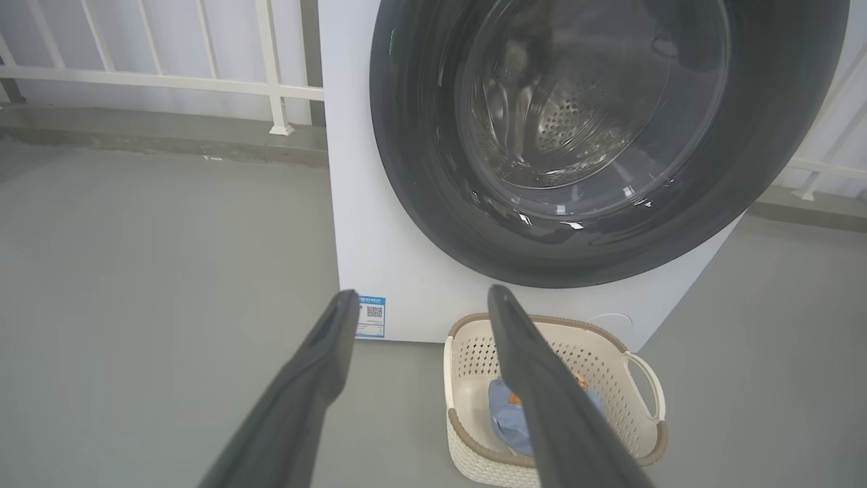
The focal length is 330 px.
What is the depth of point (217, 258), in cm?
77.0
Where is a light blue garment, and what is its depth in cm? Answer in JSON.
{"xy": [506, 412], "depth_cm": 47.7}
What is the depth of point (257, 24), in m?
1.026
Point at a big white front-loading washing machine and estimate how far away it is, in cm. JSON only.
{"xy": [564, 133], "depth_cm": 43.9}
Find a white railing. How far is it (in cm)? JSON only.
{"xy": [272, 89], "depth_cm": 112.9}
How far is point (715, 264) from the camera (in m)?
1.006
